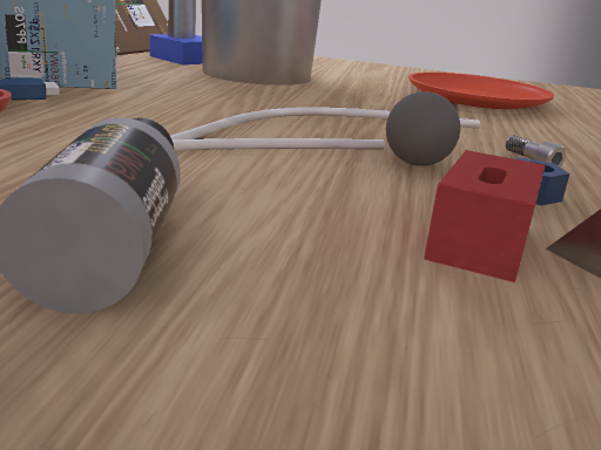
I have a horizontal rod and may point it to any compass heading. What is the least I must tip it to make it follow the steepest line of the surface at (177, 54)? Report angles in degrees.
90 degrees

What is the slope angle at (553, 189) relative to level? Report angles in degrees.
89 degrees

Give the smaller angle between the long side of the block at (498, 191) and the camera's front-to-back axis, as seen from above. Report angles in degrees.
22 degrees

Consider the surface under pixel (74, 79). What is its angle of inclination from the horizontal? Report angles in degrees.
90 degrees

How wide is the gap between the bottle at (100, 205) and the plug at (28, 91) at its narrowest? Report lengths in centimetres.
21.2 cm

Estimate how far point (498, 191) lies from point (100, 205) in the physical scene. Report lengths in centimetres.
15.2 cm

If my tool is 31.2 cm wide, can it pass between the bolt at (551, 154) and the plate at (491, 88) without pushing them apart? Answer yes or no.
no

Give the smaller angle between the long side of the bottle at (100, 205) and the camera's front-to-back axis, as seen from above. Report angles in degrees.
4 degrees

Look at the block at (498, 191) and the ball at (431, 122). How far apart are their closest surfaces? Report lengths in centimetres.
6.4 cm

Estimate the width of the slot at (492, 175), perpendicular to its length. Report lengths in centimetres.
1.0 cm

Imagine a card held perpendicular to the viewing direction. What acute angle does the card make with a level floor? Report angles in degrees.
68 degrees

